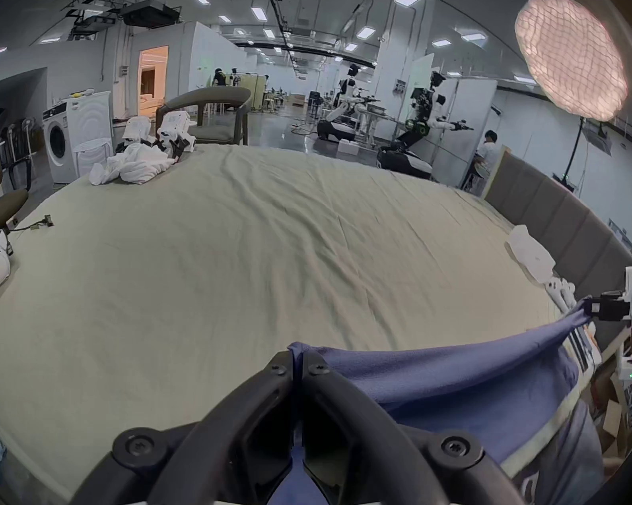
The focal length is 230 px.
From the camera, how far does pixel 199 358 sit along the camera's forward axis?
207mm

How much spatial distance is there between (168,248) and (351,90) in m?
4.129

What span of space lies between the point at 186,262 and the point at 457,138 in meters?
3.593

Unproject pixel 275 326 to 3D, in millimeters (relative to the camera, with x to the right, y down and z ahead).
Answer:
(-49, 91, 263)

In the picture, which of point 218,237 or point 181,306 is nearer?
point 181,306

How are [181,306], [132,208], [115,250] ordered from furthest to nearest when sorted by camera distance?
[132,208] → [115,250] → [181,306]

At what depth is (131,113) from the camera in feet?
14.211

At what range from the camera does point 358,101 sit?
334.6 cm

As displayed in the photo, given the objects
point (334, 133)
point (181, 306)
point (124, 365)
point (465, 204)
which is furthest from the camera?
point (334, 133)

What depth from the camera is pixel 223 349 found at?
22.3 cm

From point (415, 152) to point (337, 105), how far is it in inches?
67.04

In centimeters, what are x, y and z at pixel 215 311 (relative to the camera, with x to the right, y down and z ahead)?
(-12.6, 7.5, 25.9)

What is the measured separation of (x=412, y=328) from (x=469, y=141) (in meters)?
3.185

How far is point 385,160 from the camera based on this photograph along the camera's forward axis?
8.498ft

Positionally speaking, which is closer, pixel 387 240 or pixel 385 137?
pixel 387 240

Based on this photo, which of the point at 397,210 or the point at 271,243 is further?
the point at 397,210

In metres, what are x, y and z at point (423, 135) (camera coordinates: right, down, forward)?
(1.369, -1.456, 2.395)

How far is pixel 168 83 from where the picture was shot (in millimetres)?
4246

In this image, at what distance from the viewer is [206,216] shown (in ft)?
1.371

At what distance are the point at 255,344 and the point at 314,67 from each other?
7.680 meters

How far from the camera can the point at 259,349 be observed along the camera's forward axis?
0.772 ft

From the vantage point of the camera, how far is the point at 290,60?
202.89 inches

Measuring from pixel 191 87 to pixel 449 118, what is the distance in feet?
20.747
